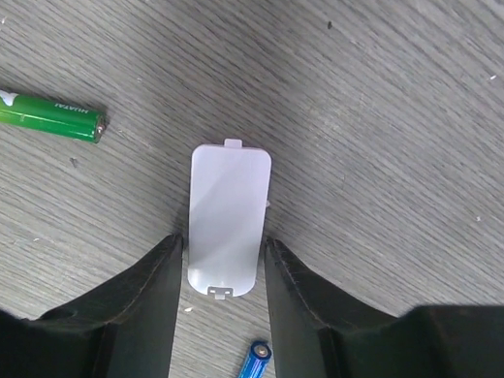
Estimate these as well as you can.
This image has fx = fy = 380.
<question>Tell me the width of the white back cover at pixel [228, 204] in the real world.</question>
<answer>Approx. 2.8 cm.</answer>
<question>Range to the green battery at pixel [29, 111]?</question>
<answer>Approx. 11.6 cm.</answer>
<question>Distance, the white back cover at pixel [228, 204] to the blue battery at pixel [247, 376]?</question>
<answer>Approx. 9.3 cm.</answer>
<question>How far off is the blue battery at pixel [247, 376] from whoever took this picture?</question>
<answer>Approx. 17.7 cm.</answer>
